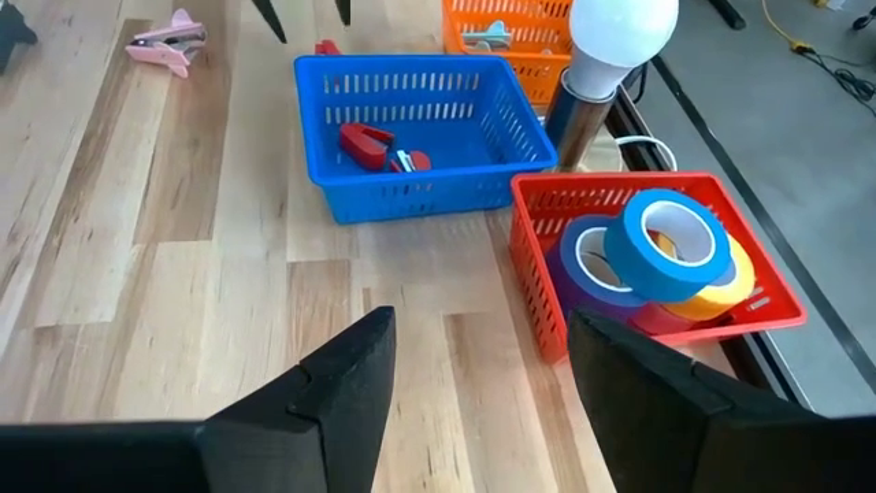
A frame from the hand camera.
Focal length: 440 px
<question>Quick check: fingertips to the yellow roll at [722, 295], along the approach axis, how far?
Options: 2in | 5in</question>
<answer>5in</answer>
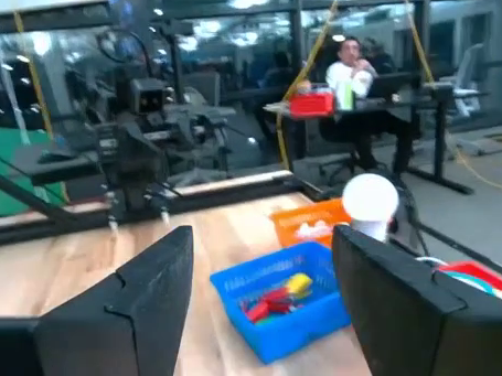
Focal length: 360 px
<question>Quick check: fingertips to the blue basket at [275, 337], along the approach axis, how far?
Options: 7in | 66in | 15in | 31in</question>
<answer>7in</answer>
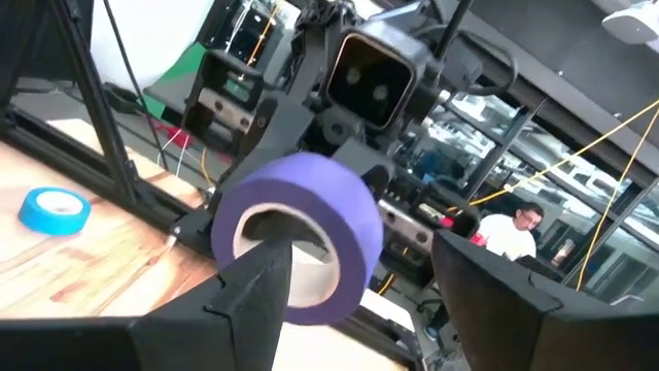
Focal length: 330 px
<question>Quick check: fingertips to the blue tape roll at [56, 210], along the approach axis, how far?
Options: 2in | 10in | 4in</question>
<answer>10in</answer>
